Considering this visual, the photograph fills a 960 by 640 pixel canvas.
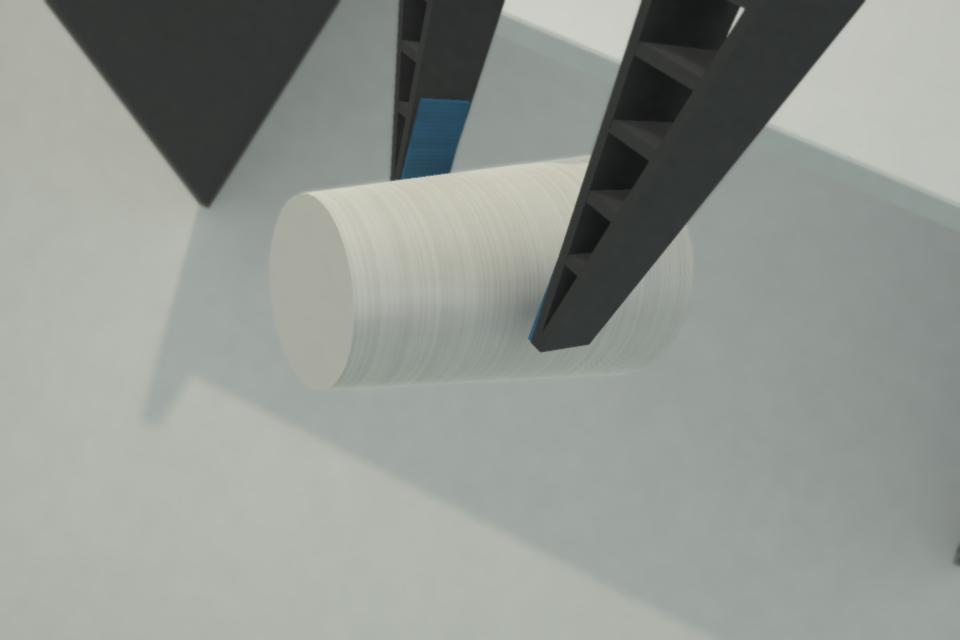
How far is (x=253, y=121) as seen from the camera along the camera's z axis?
1.507m

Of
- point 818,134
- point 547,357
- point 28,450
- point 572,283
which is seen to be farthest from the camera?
point 28,450

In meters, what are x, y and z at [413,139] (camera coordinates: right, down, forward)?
(-0.019, -0.052, 0.248)

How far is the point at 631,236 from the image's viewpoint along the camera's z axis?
18.6cm

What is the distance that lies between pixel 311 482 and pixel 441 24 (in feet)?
3.963

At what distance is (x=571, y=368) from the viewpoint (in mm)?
244

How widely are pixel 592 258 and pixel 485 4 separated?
0.090 m

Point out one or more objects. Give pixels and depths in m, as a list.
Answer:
- cup (451, 282): 0.206 m

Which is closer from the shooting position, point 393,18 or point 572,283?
point 572,283

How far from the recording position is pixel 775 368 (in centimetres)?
141.4

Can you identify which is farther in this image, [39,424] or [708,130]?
[39,424]

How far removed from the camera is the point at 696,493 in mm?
1357

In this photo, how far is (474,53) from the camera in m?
0.243

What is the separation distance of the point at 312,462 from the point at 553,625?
453 mm

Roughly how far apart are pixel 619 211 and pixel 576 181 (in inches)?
2.34

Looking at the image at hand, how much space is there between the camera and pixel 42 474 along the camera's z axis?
1366 millimetres

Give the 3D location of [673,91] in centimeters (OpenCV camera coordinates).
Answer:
(4.1, -4.9, 18.2)

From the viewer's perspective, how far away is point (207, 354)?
4.665 ft
